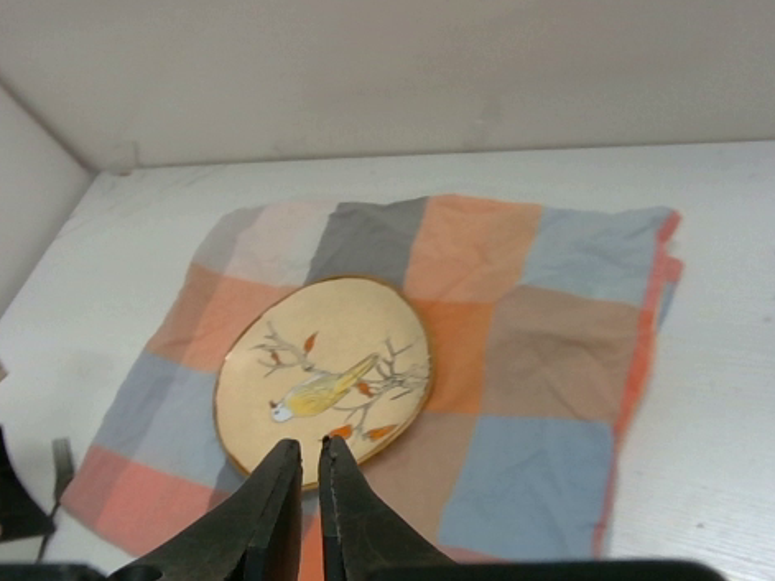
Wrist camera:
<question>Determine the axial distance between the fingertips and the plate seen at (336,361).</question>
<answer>10.9 inches.</answer>
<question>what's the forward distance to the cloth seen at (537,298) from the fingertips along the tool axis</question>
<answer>10.5 inches.</answer>
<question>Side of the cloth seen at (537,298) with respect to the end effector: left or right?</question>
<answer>Right.</answer>
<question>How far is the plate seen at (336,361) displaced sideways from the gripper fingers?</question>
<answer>Right 0.3 inches.</answer>
